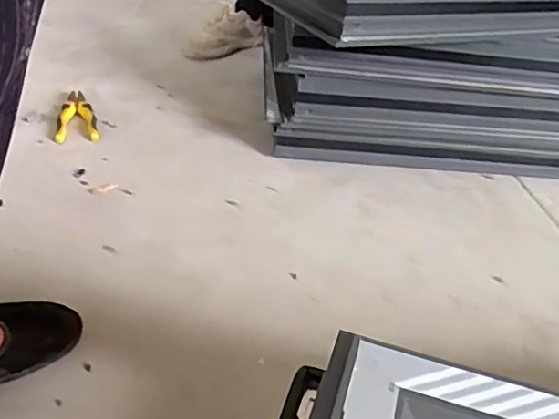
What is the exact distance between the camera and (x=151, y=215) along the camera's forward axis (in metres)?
0.833

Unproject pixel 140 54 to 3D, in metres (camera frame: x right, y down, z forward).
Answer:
(-0.335, -0.376, 1.403)

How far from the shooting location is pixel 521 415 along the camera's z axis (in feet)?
0.932

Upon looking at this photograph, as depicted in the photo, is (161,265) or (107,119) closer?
(161,265)

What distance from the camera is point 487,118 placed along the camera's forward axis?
0.940m

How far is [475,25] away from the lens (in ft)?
2.835

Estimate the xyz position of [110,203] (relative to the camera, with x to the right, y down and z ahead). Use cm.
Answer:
(-24.8, -0.9, 85.2)

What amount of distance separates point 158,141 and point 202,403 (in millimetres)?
562

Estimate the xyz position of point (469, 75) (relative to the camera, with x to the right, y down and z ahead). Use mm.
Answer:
(298, -211, 912)

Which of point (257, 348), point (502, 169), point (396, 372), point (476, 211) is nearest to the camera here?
point (396, 372)

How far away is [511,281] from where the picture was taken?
768 mm

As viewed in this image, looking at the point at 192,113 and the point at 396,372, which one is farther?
the point at 192,113

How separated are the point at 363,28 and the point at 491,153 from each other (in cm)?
33.8

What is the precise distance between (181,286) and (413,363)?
1.488 feet

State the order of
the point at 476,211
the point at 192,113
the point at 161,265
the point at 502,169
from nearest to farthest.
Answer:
1. the point at 161,265
2. the point at 476,211
3. the point at 502,169
4. the point at 192,113

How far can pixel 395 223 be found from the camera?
85.5cm

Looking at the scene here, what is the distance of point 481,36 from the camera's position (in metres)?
0.876

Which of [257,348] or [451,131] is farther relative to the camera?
[451,131]

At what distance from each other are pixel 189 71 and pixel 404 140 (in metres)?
0.575

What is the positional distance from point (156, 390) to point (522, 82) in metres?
0.721

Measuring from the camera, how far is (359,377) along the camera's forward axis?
0.295 metres

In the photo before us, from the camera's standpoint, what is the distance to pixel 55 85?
1.167 meters

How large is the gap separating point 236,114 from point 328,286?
19.51 inches
